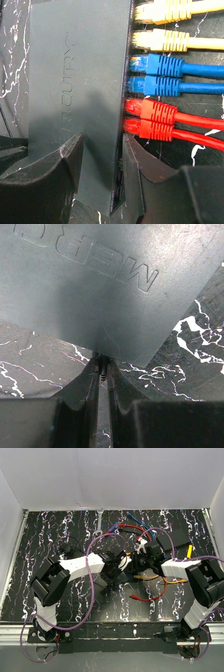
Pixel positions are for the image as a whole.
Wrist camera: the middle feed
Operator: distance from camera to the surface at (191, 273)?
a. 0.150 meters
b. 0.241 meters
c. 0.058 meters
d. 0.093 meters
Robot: d
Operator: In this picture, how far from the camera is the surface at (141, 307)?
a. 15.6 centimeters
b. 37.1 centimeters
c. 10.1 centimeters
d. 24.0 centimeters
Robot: c
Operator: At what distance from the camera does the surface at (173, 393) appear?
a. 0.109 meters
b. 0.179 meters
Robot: b
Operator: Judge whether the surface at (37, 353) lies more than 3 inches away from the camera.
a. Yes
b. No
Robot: a
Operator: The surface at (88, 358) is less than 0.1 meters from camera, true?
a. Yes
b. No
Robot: b
